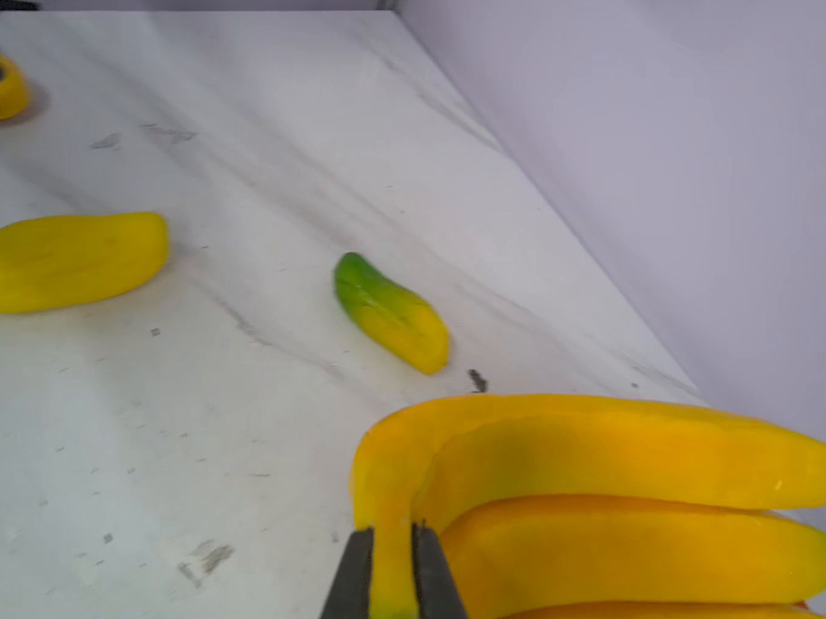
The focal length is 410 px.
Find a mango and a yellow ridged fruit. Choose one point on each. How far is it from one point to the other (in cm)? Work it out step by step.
Mango: pixel (385, 308), depth: about 34.2 cm
Yellow ridged fruit: pixel (59, 260), depth: about 26.1 cm
Gap across the image: about 20.8 cm
Depth gap = 34.2 - 26.1 = 8.1 cm
Total distance = sqrt(gap across the image^2 + depth gap^2) = sqrt(20.8^2 + 8.1^2) = 22.3 cm
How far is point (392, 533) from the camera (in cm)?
8.5
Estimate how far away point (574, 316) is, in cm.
48.1
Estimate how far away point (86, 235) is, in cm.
27.0
